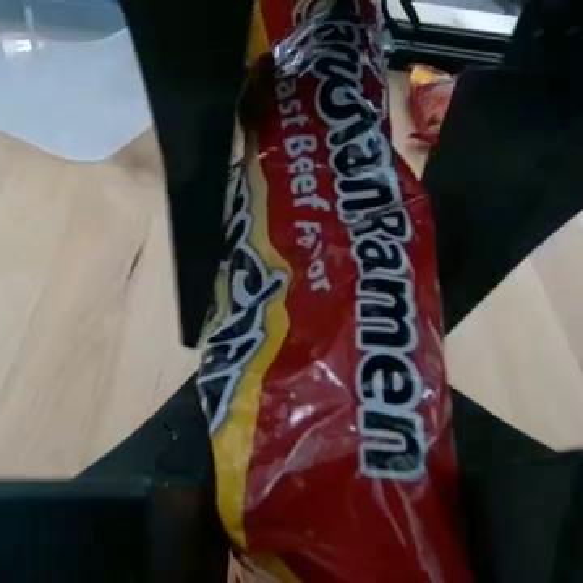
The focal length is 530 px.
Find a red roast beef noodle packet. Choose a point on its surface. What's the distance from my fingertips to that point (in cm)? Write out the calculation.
Where the fingertips would meet: pixel (283, 380), depth: about 10.9 cm
Red roast beef noodle packet: pixel (324, 324), depth: about 7.3 cm
Ahead = object depth - fingertip depth = 7.3 - 10.9 = -3.6 cm
Right of the fingertips: about 0.2 cm
Down from the fingertips: about -1.4 cm
Distance = sqrt(ahead^2 + right^2 + down^2) = sqrt((-3.6)^2 + 0.2^2 + (-1.4)^2) = 3.9 cm
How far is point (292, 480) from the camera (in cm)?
6.3
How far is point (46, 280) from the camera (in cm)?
27.3
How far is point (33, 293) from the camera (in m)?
0.266
